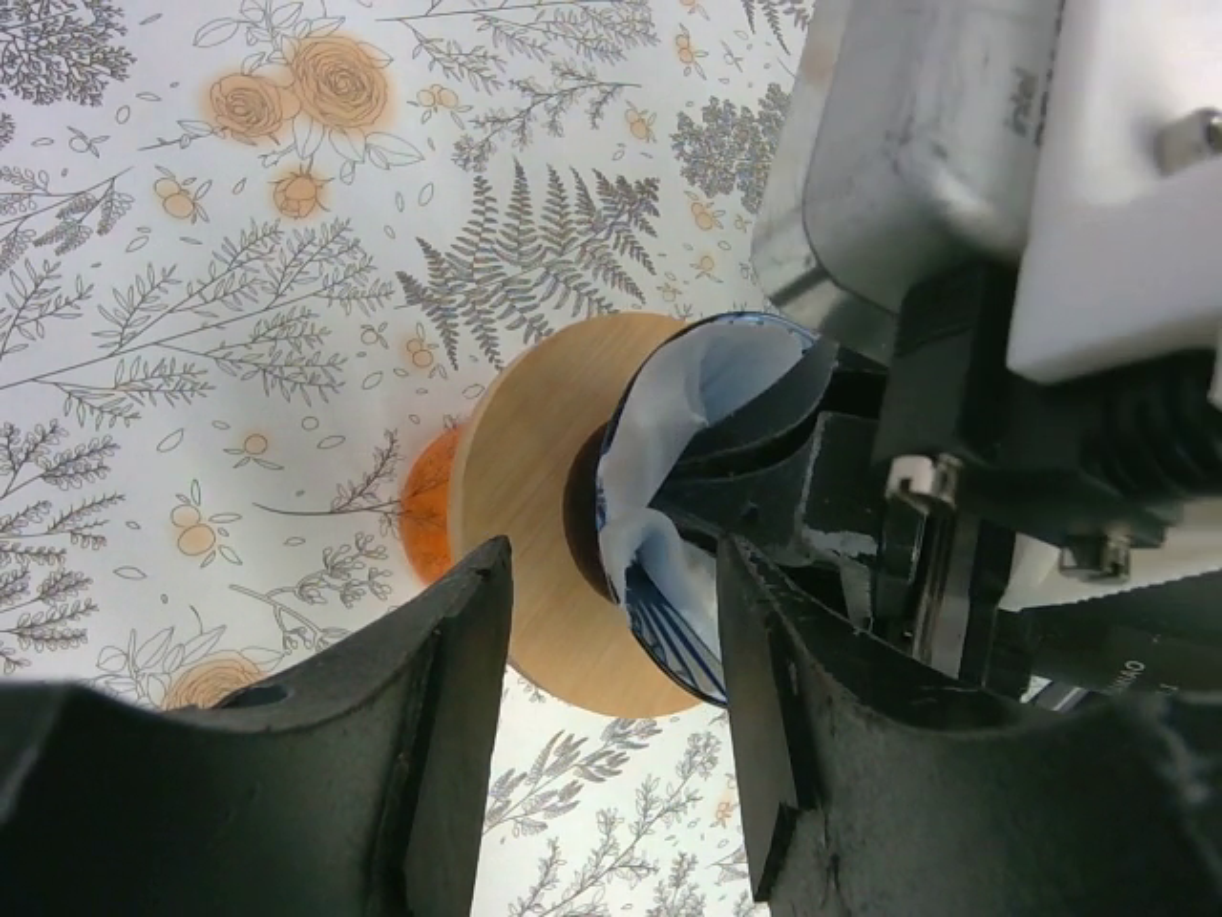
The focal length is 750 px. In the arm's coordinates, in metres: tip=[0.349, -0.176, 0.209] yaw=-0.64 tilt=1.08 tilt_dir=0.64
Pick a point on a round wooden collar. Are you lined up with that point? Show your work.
Round wooden collar: at (575, 648)
Going straight down, the gripper lands at: (612, 559)
Error right in the image ≈ 0.019 m, ignoring height (the point only appears left of the landing spot because of the viewpoint)
Error up in the image ≈ -0.025 m
Image right, in the arm's axes = (cos(yaw), sin(yaw)) = (cos(-0.64), sin(-0.64)) = (0.802, -0.597)
Image up, in the arm's axes = (-sin(yaw), cos(yaw)) = (0.597, 0.802)
Move = error right × image right + error up × image up = 0.019 × (0.802, -0.597) + (-0.025) × (0.597, 0.802) = (0.000, -0.031) m
Goal = tip + move = (0.349, -0.176) + (0.000, -0.031) = (0.349, -0.207) m
Length of the move = √(0.000² + (-0.031)²) = 0.031 m
Lined up (within 0.02 m)? 0.031 ≥ 0.02, so no
